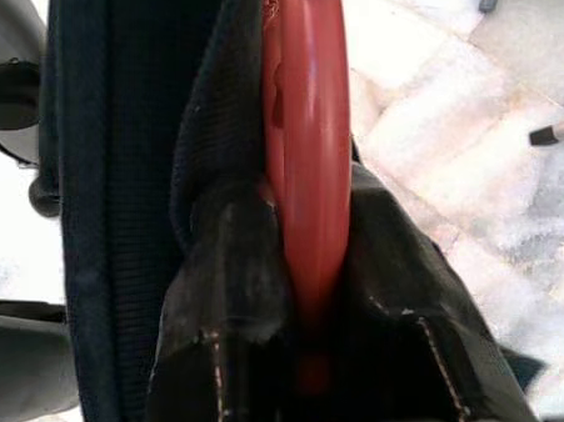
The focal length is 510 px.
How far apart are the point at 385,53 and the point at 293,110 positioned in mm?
838

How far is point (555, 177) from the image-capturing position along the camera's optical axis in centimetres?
80.5

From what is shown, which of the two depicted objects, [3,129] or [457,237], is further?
[457,237]

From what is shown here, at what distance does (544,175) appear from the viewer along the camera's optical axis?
805 mm

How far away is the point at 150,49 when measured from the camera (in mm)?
89

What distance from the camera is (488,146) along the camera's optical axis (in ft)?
2.660

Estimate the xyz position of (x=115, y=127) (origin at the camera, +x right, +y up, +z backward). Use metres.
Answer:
(-0.029, 0.014, -0.086)

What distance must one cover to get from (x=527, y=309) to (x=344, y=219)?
773mm

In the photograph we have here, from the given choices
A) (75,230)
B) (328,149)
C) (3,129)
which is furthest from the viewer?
(3,129)

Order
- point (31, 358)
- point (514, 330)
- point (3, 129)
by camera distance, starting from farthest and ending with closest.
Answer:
point (514, 330) > point (3, 129) > point (31, 358)

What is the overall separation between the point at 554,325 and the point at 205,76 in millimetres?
790

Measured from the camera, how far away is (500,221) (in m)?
0.779

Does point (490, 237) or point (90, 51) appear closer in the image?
point (90, 51)

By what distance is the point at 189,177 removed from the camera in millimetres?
83

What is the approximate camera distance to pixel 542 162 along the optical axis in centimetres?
81.0

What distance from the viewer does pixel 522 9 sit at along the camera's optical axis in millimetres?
884

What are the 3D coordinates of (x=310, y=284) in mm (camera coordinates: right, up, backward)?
(3, -9, -64)

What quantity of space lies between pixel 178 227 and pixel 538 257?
31.06 inches

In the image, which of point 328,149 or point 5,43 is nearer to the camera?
point 328,149

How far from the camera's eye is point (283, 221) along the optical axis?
0.068 m

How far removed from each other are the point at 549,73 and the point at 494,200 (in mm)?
241

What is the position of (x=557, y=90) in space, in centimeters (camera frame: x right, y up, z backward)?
(43.2, 19.0, -84.7)

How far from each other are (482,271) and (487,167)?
0.530 feet
